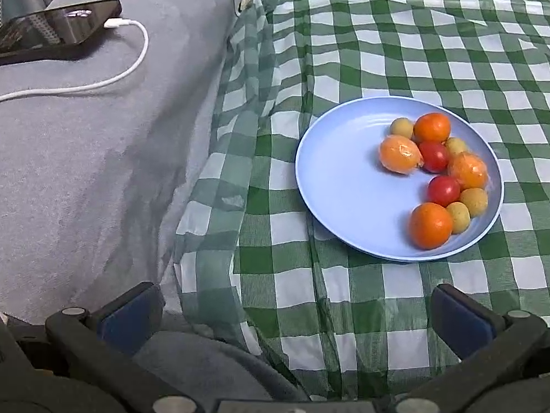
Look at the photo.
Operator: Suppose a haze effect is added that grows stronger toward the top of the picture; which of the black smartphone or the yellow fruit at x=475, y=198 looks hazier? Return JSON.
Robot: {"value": "the black smartphone"}
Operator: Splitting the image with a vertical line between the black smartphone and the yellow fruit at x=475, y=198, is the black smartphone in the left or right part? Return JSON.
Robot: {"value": "left"}
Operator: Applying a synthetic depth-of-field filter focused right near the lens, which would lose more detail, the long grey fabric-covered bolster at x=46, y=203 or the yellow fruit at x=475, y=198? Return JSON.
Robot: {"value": "the yellow fruit"}
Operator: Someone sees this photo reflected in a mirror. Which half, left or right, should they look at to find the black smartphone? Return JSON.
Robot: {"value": "right"}
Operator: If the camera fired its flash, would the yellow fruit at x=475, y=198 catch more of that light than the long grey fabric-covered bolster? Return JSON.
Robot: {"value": "no"}
